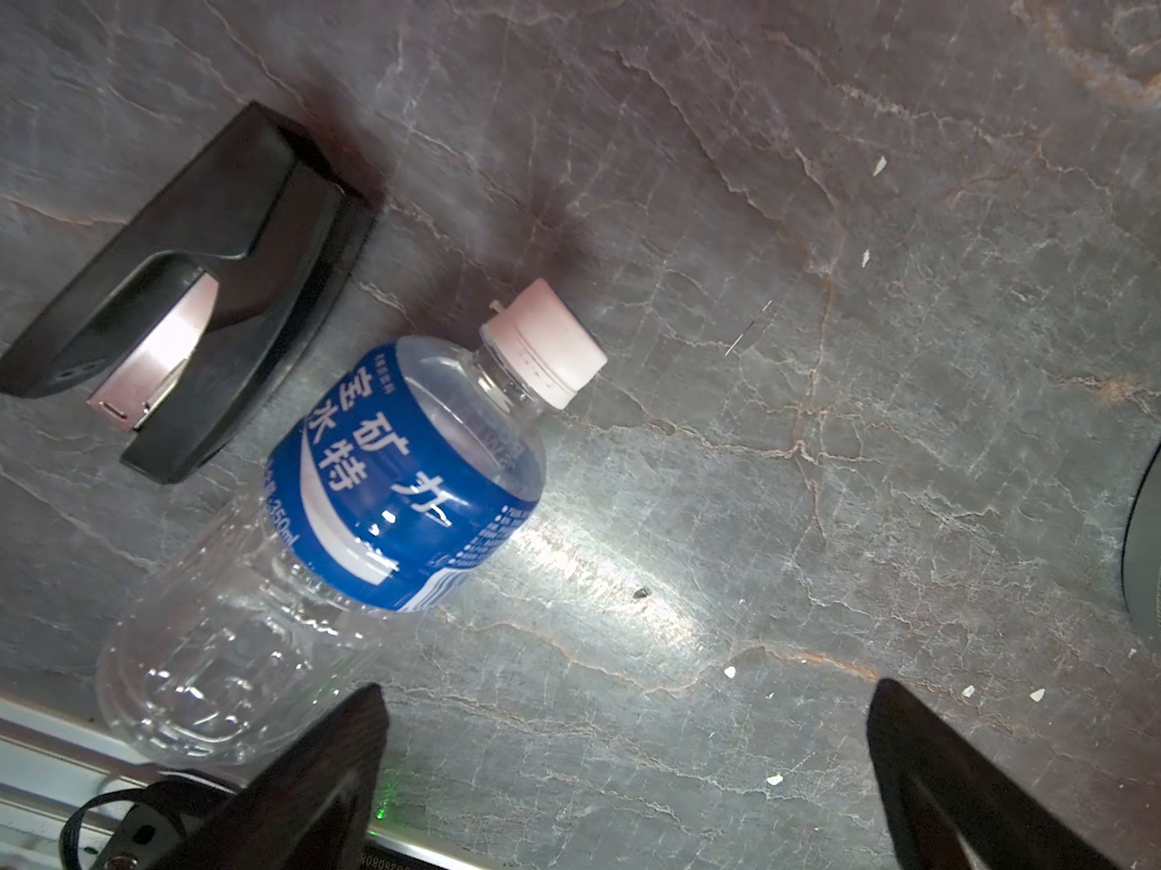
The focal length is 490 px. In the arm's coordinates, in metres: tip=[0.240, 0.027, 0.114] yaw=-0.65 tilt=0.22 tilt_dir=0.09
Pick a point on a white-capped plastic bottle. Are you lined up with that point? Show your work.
White-capped plastic bottle: pixel (402, 481)
Going straight down, the gripper lands at: (583, 480)
Error right in the image: about -0.047 m
Error up in the image: about 0.031 m
Image right, in the arm's axes = (cos(yaw), sin(yaw)) = (cos(-0.65), sin(-0.65)) = (0.796, -0.605)
Image up, in the arm's axes = (-sin(yaw), cos(yaw)) = (0.605, 0.796)
Move = error right * image right + error up * image up = -0.047 * (0.796, -0.605) + 0.031 * (0.605, 0.796) = (-0.019, 0.053) m
New position = tip + move = (0.240, 0.027) + (-0.019, 0.053) = (0.221, 0.080) m
Length of the move = sqrt((-0.019)^2 + 0.053^2) = 0.056 m
Lined up (within 0.02 m)? 0.056 >= 0.02, so no
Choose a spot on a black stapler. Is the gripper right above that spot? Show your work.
Black stapler: pixel (199, 303)
Going straight down, the gripper lands at: (583, 480)
Error right in the image: about -0.104 m
Error up in the image: about 0.068 m
Image right, in the arm's axes = (cos(yaw), sin(yaw)) = (cos(-0.65), sin(-0.65)) = (0.796, -0.605)
Image up, in the arm's axes = (-sin(yaw), cos(yaw)) = (0.605, 0.796)
Move = error right * image right + error up * image up = -0.104 * (0.796, -0.605) + 0.068 * (0.605, 0.796) = (-0.042, 0.117) m
New position = tip + move = (0.240, 0.027) + (-0.042, 0.117) = (0.198, 0.144) m
Length of the move = sqrt((-0.042)^2 + 0.117^2) = 0.124 m
Lined up (within 0.02 m)? 0.124 >= 0.02, so no
